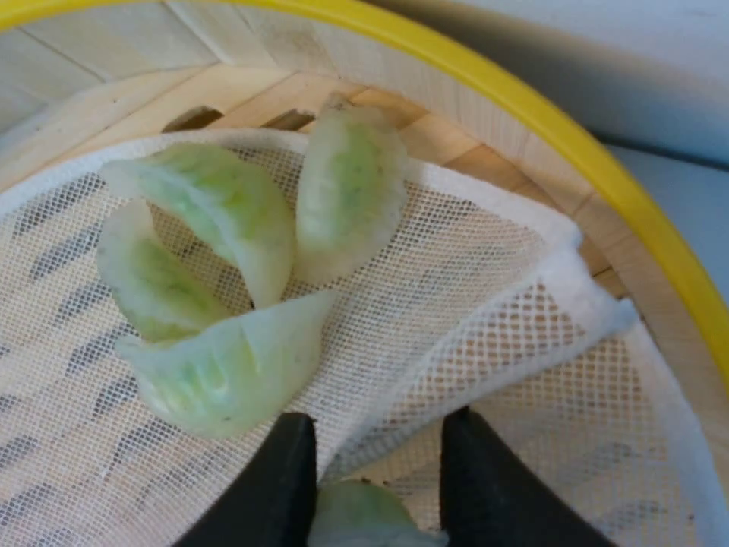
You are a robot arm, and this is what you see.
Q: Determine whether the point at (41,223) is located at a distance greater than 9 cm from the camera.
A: Yes.
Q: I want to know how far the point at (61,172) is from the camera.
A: 18.7 cm.
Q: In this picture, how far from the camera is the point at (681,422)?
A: 15.7 cm.
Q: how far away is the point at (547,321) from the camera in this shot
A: 15.8 cm.
